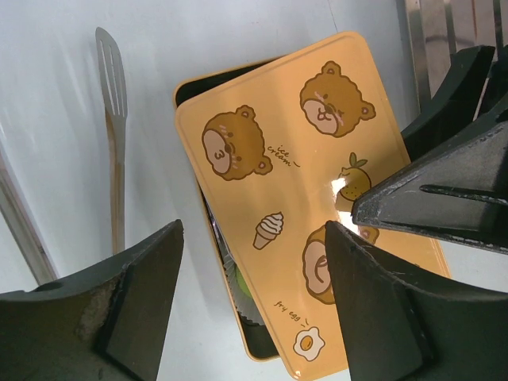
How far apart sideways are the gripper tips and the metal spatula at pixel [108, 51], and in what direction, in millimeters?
Estimate: 104 millimeters left.
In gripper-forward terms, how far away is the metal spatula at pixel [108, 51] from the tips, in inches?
About 5.4 inches, forward only.
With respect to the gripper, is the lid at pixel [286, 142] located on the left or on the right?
I'm going with right.
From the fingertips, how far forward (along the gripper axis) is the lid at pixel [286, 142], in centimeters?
About 5.3 centimeters, forward only.
